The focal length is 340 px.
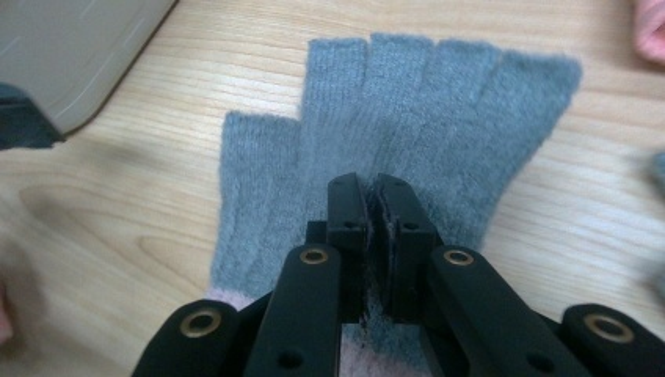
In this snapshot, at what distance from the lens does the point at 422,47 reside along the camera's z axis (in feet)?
0.376

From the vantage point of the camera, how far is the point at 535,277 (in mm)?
122

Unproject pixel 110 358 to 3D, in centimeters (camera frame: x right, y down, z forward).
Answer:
(-9.0, 7.0, 13.8)

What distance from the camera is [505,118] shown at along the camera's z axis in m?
0.109

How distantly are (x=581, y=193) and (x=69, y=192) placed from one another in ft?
0.789

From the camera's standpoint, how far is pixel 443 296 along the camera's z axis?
63 mm

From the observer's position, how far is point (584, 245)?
123 millimetres

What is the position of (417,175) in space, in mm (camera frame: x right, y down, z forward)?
(27, -4, 108)

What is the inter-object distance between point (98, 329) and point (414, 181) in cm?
14.5

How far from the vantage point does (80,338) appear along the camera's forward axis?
14.4cm

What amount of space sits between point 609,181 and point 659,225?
21mm

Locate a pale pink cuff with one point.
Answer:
(231,299)

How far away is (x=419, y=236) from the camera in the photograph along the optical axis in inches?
2.89

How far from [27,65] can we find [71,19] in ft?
0.104

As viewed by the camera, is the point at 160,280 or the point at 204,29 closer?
the point at 160,280

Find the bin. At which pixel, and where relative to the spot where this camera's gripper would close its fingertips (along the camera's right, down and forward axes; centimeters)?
(71, 55), offset (-14.5, -7.6, 6.4)

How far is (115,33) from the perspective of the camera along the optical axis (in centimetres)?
19.5

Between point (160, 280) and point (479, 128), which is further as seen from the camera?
point (160, 280)

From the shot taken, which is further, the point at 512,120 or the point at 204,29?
the point at 204,29
